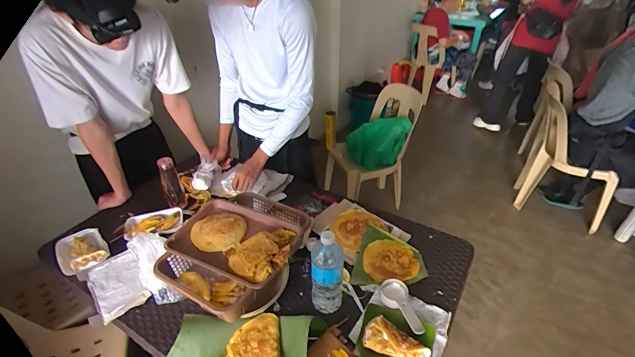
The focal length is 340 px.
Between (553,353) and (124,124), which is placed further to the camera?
(553,353)

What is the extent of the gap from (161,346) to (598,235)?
229.2 cm

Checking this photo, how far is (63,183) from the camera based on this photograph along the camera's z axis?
1.21m

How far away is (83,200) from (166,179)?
0.35 metres

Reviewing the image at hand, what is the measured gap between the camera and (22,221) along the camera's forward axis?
1220 millimetres

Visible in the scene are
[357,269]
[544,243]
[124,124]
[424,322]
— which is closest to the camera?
[424,322]

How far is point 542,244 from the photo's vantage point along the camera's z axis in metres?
1.97

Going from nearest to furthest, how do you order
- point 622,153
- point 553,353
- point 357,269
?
1. point 357,269
2. point 553,353
3. point 622,153

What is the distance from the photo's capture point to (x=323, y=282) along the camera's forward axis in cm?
78.9

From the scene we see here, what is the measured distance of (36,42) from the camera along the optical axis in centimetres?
82.4

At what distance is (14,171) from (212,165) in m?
0.64

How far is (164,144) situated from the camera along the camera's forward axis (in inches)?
48.63

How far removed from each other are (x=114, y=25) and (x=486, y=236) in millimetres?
2036

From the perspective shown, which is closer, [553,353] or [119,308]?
[119,308]

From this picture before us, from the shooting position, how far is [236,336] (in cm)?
79.7

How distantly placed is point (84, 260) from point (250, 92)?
2.389 ft

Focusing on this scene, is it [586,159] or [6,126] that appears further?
[586,159]

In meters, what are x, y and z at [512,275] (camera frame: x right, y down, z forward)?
(1.017, 0.509, 1.772)

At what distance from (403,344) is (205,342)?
0.45 m

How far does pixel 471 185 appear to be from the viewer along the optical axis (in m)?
2.37

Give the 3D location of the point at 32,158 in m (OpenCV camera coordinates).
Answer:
(-0.948, -0.068, 1.129)

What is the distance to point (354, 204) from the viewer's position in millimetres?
1171

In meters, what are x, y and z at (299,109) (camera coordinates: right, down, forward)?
(-0.062, -0.234, 1.155)
